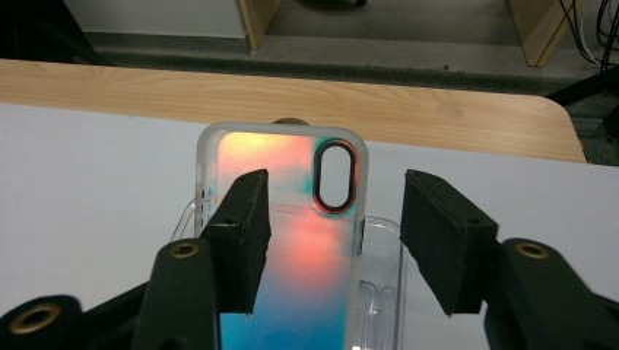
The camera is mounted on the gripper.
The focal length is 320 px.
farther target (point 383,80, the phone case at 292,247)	point 383,80
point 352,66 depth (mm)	1333
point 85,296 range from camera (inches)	7.9
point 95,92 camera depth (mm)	361
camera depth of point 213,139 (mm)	126
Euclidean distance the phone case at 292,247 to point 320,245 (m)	0.011
